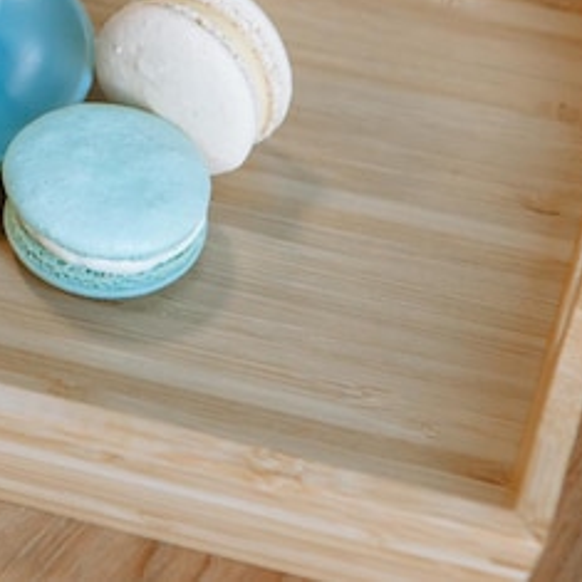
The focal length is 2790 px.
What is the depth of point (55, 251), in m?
0.681
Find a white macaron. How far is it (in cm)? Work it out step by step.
Position in the image: (199, 63)
Edges: (127, 3), (276, 127)
Span in pixels = √((276 − 127)² + (127 − 3)²) = 194 px
Real span ≈ 4.9 cm
Distance = focal length × real span ÷ span in pixels = 2790 × 4.9 ÷ 194 = 70.5 cm
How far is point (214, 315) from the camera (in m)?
0.691
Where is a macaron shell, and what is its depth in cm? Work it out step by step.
Position in the image: (105, 199)
Edges: (3, 169), (204, 229)
Span in pixels = √((204 − 3)² + (229 − 169)²) = 210 px
Real span ≈ 5.1 cm
Distance = focal length × real span ÷ span in pixels = 2790 × 5.1 ÷ 210 = 67.8 cm
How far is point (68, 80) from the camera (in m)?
0.735
